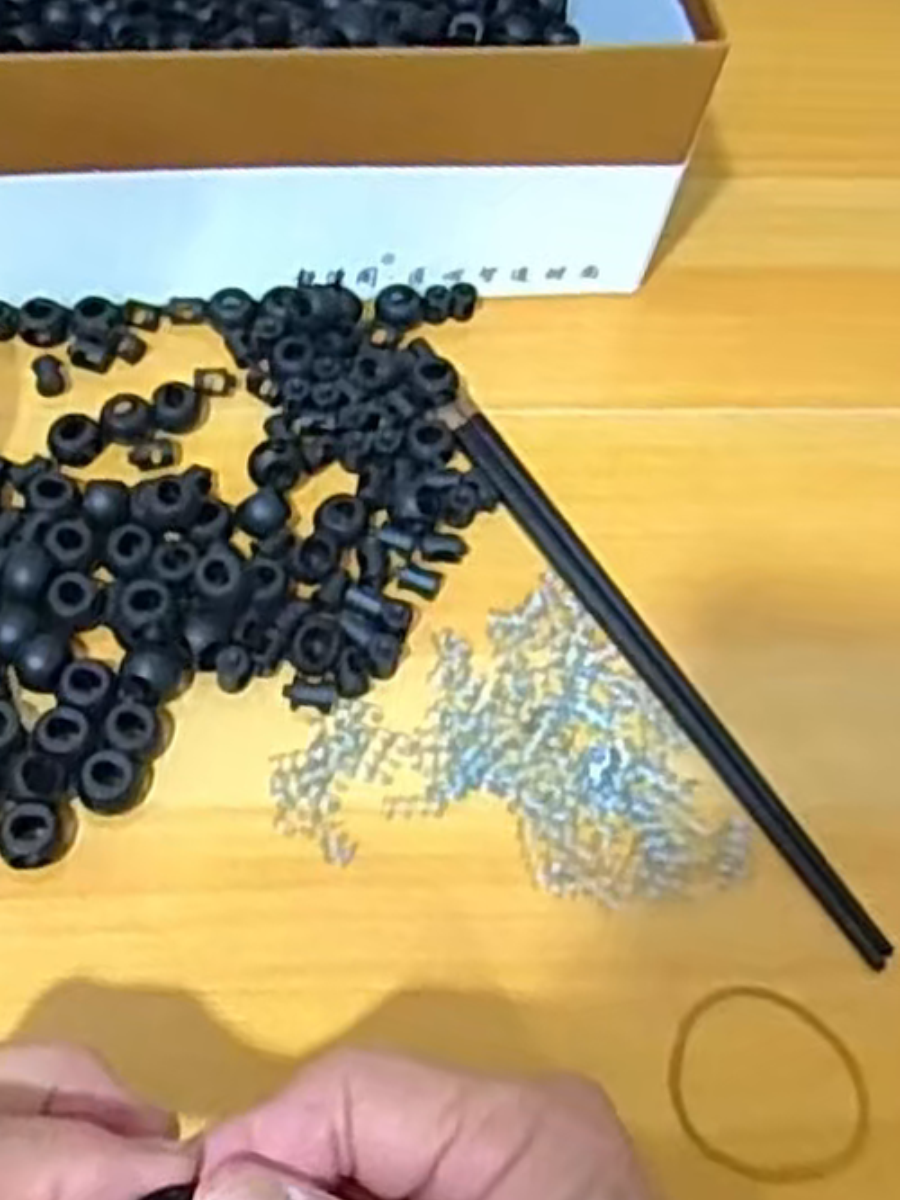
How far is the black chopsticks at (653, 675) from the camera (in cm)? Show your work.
Opposite edges: (450, 405), (887, 964)
True span ≈ 21.5 cm
Span in pixels = √((887 − 450)² + (964 − 405)²) = 710 px
Focal length ≈ 1280 px
Distance from the camera = focal length × true span ÷ span in pixels = 1280 × 21.5 ÷ 710 = 38.8 cm
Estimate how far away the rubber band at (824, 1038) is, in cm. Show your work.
Opposite edges: (666, 1084), (867, 1084)
True span ≈ 5.1 cm
Span in pixels = 867 − 666 = 201 px
Distance from the camera = focal length × true span ÷ span in pixels = 1280 × 5.1 ÷ 201 = 32.5 cm
